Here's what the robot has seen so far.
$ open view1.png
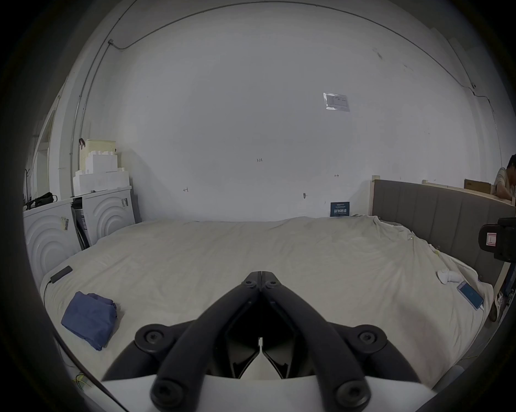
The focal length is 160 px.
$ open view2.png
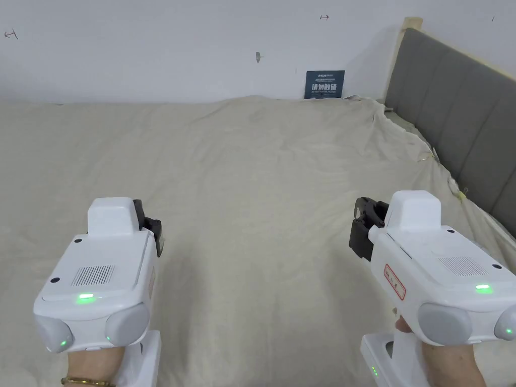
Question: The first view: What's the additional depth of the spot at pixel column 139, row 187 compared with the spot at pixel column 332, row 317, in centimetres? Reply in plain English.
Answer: The spot at pixel column 139, row 187 is farther from the camera than the spot at pixel column 332, row 317 by 97.4cm.

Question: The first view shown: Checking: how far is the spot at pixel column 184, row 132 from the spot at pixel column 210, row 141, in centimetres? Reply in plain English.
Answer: From the spot at pixel column 184, row 132 to the spot at pixel column 210, row 141 it is 27.5cm.

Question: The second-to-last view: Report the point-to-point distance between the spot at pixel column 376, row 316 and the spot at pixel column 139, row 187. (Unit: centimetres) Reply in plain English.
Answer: The Euclidean distance from the spot at pixel column 376, row 316 to the spot at pixel column 139, row 187 measures 186.0cm.

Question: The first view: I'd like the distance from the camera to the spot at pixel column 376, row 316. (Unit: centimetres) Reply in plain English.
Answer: The spot at pixel column 376, row 316 has a depth from the camera of 25.4cm.

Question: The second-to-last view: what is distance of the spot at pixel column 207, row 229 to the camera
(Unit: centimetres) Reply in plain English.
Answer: Along the camera's viewing axis, the spot at pixel column 207, row 229 is 99.9cm out.

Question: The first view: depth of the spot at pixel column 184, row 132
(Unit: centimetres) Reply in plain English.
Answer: The spot at pixel column 184, row 132 appears at a camera distance of 114.0cm.

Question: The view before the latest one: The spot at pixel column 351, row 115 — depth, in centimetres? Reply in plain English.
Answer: Along the camera's viewing axis, the spot at pixel column 351, row 115 is 100.5cm out.

